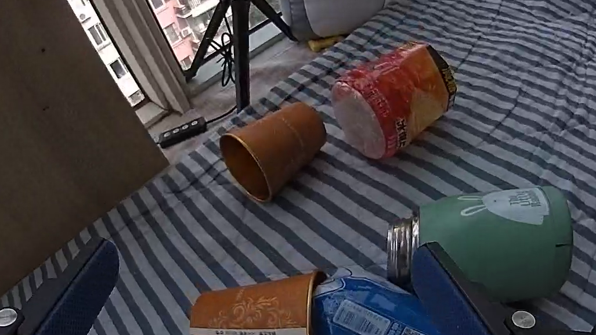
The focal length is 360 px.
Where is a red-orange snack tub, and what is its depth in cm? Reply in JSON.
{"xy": [392, 100], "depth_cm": 27.9}
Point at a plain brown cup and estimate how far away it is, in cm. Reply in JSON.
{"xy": [273, 149], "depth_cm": 30.4}
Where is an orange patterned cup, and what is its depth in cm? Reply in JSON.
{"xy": [253, 323], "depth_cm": 18.9}
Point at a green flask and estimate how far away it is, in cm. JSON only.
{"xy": [491, 242], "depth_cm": 16.9}
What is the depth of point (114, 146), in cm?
38.9
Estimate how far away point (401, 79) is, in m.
0.282
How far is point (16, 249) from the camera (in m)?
0.346
